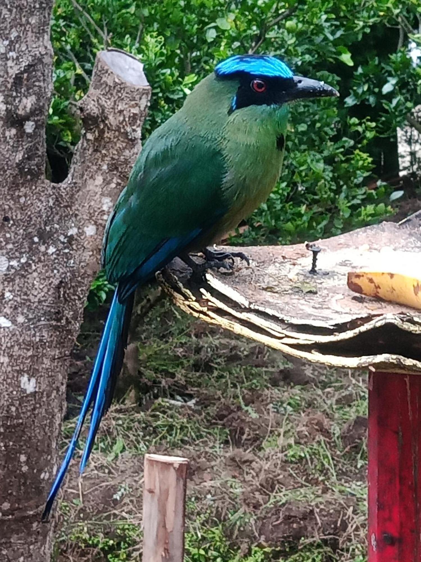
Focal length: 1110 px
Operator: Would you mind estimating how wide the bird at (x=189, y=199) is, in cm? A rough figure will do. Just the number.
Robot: 11
